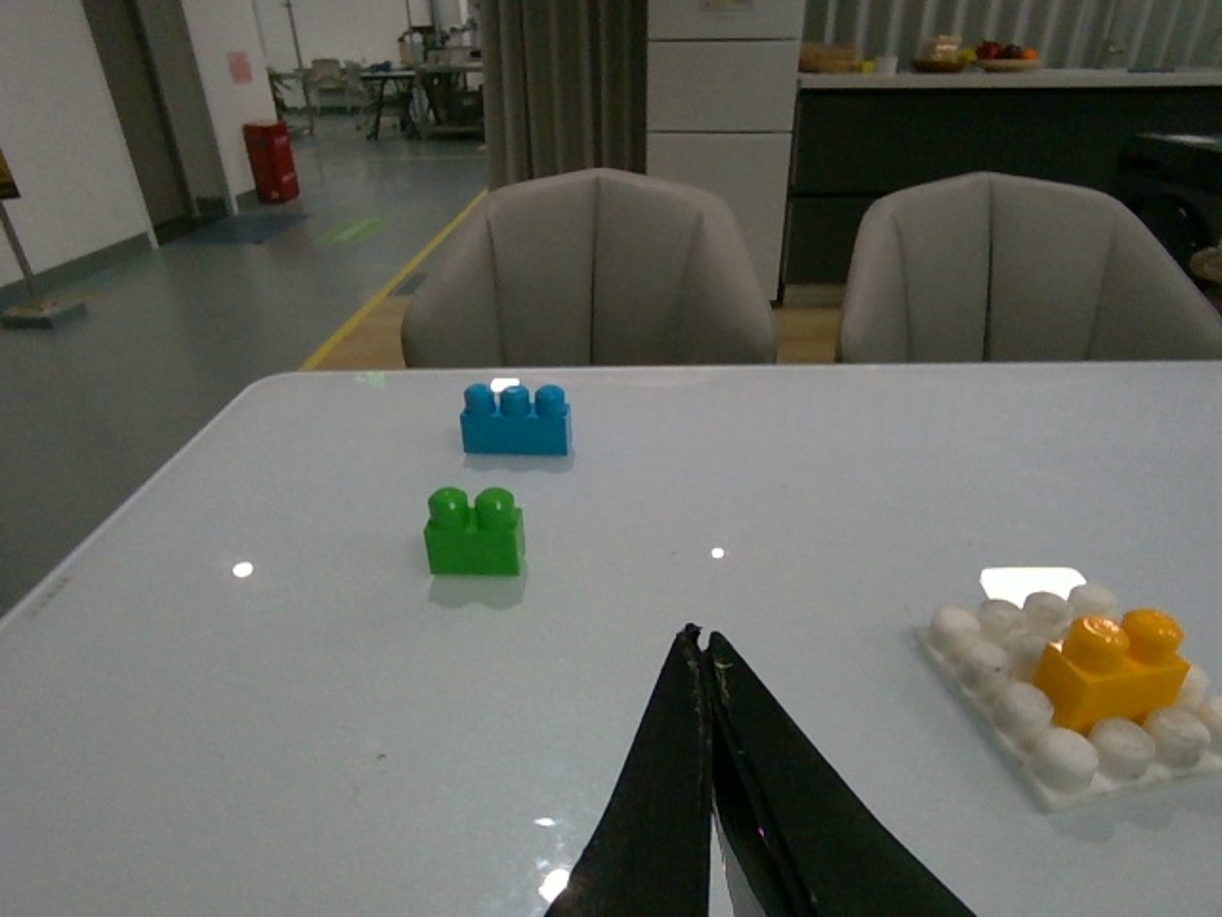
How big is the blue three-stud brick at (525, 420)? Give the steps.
Actual size ≈ 9.9 cm
Edges: (461, 420), (569, 420)
Size in the image = 569 - 461 = 108 px
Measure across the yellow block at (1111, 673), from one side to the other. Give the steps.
Actual size ≈ 5.3 cm
Edges: (1098, 617), (1122, 717)
Size in the image = √((1122 - 1098)² + (717 - 617)²) = 103 px
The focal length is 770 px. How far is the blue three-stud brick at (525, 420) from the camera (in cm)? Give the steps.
Distance from the camera = focal length × actual size / size in the image = 770 × 9.9 / 108 = 70.6 cm
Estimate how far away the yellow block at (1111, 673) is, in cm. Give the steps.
Distance from the camera = focal length × actual size / size in the image = 770 × 5.3 / 103 = 39.6 cm
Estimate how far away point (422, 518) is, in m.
0.607
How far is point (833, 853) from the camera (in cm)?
6.4
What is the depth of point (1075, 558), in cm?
54.9
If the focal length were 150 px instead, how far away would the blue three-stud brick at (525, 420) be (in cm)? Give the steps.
Distance from the camera = focal length × actual size / size in the image = 150 × 9.9 / 108 = 13.8 cm
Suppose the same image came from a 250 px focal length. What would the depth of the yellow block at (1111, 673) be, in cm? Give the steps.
Distance from the camera = focal length × actual size / size in the image = 250 × 5.3 / 103 = 12.9 cm
